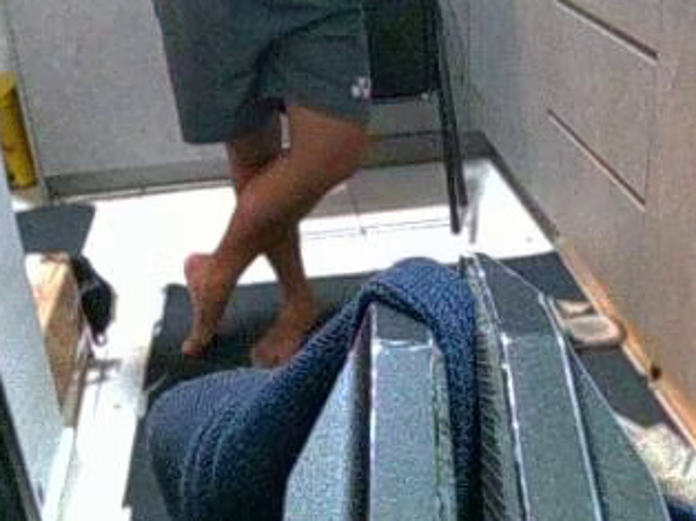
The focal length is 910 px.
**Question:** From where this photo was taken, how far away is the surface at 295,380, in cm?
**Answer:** Looking through the camera, the surface at 295,380 is about 10.0 centimeters away.

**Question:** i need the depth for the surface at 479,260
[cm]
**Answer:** Seen from the camera, the surface at 479,260 lies at a depth of 9.7 centimeters.

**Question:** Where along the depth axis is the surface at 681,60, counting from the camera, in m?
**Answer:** The distance between the lens and the surface at 681,60 is 1.247 meters.

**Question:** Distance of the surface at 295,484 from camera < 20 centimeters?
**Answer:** Yes.

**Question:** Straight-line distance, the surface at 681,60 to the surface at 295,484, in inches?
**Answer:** Measured point to point, the surface at 681,60 and the surface at 295,484 are 51.1 inches apart.

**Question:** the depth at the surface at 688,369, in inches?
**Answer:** The surface at 688,369 lies at roughly 54.1 inches from the camera.

